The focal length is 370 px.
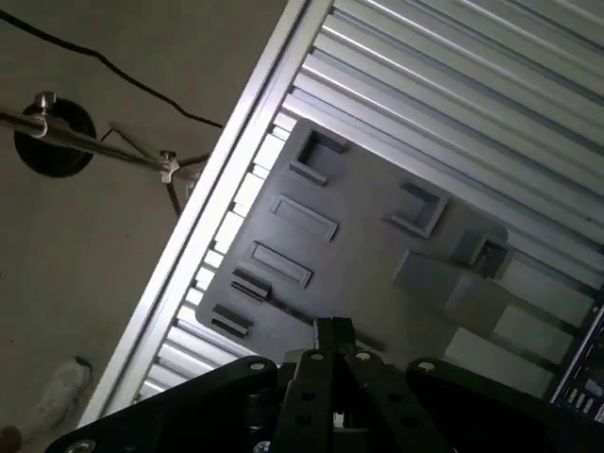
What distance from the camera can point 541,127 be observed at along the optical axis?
33.5 cm

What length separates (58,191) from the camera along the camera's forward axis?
1.11 meters

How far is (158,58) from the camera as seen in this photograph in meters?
1.10

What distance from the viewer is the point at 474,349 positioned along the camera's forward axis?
345mm

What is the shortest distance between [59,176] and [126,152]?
2.175 ft

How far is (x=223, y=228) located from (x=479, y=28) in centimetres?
29.4

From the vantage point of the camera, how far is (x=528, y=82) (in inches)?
13.14

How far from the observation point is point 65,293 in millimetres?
1132

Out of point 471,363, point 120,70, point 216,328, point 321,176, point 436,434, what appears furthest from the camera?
point 120,70

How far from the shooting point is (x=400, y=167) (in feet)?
1.10

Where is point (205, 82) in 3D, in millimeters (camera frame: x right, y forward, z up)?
(-291, 1108, 442)

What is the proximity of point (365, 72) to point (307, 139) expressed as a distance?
3.84 inches

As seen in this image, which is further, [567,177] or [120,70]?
[120,70]

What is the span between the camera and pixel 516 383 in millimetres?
346

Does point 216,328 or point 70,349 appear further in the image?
point 70,349

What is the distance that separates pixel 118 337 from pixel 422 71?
45.77 inches

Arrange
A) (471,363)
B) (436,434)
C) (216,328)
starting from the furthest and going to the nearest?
(471,363)
(216,328)
(436,434)

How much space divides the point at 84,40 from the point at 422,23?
1151 mm

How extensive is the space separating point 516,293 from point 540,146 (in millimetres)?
136

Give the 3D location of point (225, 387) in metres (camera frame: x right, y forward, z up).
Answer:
(-0.021, 0.100, -0.042)

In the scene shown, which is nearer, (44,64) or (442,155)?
(442,155)

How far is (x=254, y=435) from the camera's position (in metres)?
0.11

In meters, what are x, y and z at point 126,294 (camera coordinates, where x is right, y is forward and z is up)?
(-0.539, 1.138, -0.197)
